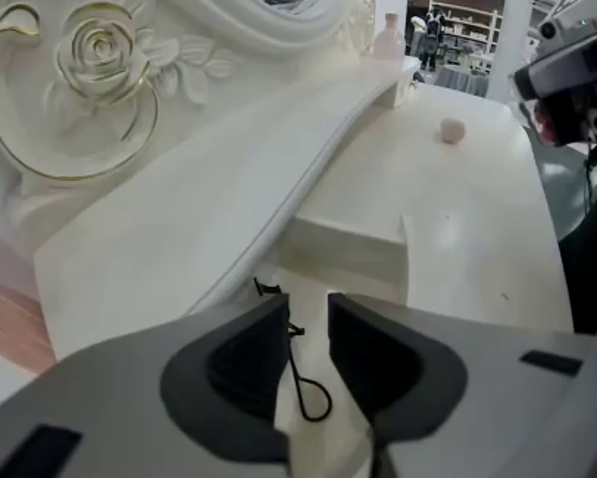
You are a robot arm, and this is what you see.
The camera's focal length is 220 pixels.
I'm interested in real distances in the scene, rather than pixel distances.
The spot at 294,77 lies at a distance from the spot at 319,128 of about 6 inches.
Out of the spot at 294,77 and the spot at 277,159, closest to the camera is the spot at 277,159.
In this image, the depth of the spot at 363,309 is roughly 4 inches.
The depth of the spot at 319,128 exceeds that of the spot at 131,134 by 2 inches.
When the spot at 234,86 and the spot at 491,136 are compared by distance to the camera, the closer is the spot at 234,86.
